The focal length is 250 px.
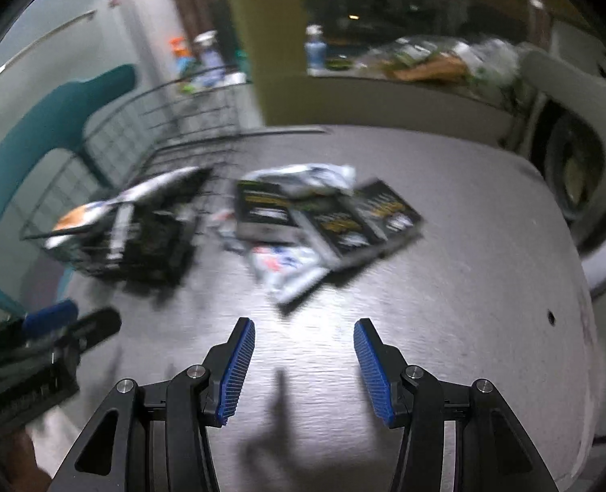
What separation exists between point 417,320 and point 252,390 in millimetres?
121

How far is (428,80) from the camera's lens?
552 mm

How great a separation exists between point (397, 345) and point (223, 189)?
0.723 ft

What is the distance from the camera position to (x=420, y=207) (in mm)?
207

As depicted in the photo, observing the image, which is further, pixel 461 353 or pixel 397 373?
pixel 461 353

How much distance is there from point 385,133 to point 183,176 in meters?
0.243

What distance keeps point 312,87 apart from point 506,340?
2.538 feet

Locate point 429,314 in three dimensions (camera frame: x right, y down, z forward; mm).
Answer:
(89, 47, 154)

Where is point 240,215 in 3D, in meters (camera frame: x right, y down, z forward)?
(-0.041, -0.020, 0.161)

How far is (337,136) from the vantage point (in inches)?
11.10

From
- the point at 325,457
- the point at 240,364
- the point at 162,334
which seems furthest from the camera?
the point at 162,334

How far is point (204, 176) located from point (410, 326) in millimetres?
262

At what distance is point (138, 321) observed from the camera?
0.177m

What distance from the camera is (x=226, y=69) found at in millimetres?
754

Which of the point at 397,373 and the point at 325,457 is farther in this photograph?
the point at 325,457

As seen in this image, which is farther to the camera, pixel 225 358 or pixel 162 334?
pixel 162 334

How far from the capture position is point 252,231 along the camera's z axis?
16.3 centimetres

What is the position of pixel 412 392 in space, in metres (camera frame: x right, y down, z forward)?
(0.036, 0.047, 0.065)

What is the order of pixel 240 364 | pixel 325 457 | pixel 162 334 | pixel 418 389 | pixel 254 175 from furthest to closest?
pixel 254 175, pixel 162 334, pixel 325 457, pixel 240 364, pixel 418 389

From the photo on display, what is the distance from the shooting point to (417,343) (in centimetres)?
14.4

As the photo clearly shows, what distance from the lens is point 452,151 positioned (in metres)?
0.252

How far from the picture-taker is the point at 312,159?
0.260 m

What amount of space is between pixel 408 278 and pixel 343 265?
5.2 cm
